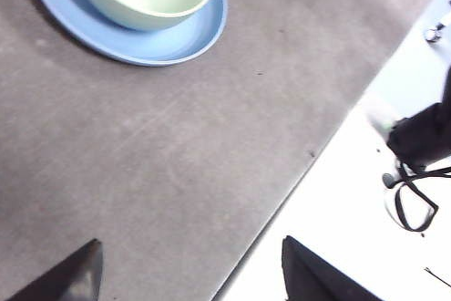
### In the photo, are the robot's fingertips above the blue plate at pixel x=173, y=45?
No.

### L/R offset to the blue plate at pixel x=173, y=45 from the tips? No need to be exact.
Roughly 0.02 m left.

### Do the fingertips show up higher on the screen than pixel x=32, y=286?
Yes.

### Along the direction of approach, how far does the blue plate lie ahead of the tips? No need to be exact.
About 0.33 m.

